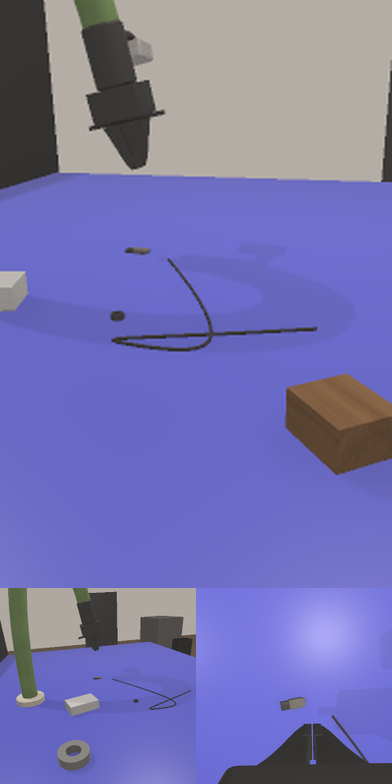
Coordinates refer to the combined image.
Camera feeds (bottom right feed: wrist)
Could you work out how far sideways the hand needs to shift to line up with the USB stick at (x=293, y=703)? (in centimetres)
Left by 2.5 centimetres

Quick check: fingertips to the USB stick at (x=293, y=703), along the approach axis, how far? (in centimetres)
10.9 centimetres

